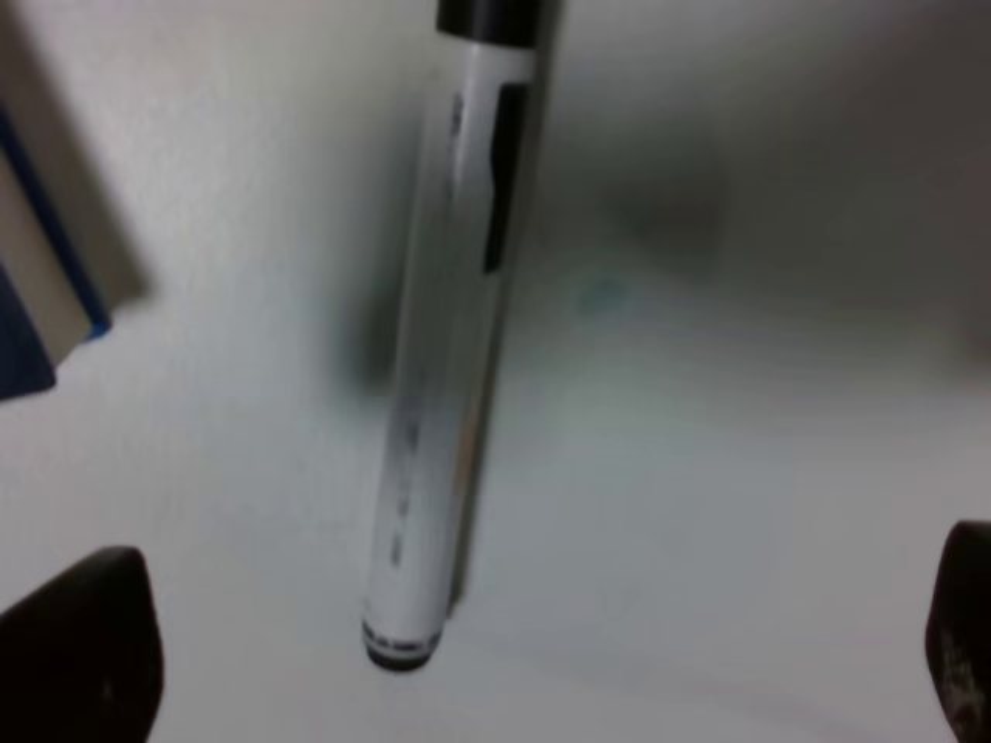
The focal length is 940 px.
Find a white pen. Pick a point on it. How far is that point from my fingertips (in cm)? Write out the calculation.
Where the fingertips would meet: pixel (529, 606), depth: about 12.4 cm
White pen: pixel (486, 37), depth: about 12.4 cm
Forward = object depth - fingertip depth = 12.4 - 12.4 = 0.0 cm
Right of the fingertips: about -0.6 cm
Down from the fingertips: about -7.5 cm
Straight-line distance = sqrt(forward^2 + right^2 + down^2) = sqrt(0.0^2 + (-0.6)^2 + (-7.5)^2) = 7.5 cm
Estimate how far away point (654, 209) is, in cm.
14.8
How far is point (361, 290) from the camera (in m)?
0.153
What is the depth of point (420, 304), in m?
0.142
